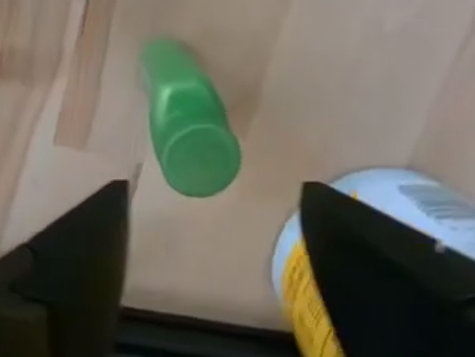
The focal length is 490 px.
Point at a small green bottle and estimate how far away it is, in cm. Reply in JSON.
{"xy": [185, 136], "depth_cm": 13.1}
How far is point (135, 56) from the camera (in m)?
0.22
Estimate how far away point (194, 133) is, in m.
0.13
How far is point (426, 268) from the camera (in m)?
0.07
